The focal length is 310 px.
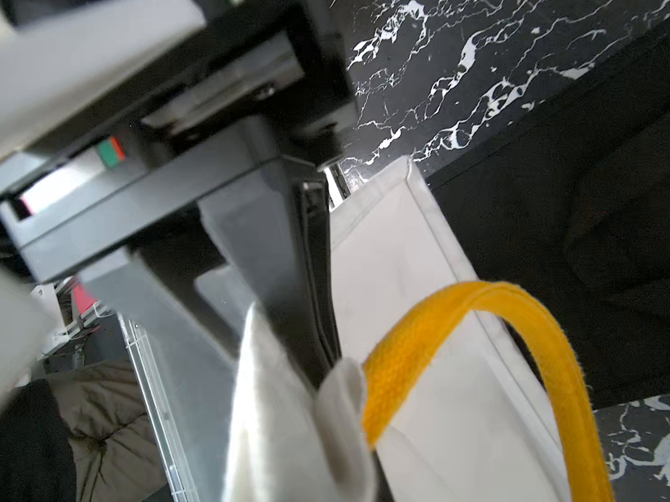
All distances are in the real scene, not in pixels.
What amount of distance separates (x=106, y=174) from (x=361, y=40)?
1.250 feet

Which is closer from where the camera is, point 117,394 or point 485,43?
point 485,43

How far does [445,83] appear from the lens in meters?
0.33

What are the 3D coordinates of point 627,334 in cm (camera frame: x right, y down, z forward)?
(26.2, 7.0, 27.2)

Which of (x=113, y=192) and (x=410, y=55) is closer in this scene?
(x=113, y=192)

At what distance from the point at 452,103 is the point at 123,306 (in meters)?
0.35

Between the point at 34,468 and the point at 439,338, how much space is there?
0.99 m

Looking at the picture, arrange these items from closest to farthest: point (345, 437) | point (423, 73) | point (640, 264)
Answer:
point (345, 437) < point (640, 264) < point (423, 73)

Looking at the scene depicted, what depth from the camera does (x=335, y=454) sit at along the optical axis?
65 mm

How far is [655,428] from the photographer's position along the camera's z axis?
10.64 inches

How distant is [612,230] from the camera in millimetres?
268

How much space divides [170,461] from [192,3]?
76.4 centimetres

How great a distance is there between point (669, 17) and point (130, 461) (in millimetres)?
1167

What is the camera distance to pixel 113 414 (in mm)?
809

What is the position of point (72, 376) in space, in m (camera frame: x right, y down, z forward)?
(-0.713, 0.318, 0.823)

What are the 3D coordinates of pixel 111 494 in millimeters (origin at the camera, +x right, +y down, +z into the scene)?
(-545, 555, 734)

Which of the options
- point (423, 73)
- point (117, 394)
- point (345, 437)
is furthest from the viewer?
point (117, 394)

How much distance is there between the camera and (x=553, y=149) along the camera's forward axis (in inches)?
11.33

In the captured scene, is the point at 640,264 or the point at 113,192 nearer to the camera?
the point at 113,192

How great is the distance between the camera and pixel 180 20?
2.48 inches

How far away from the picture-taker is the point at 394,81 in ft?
1.17

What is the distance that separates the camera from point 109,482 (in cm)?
73.8

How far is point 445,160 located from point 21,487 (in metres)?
1.00
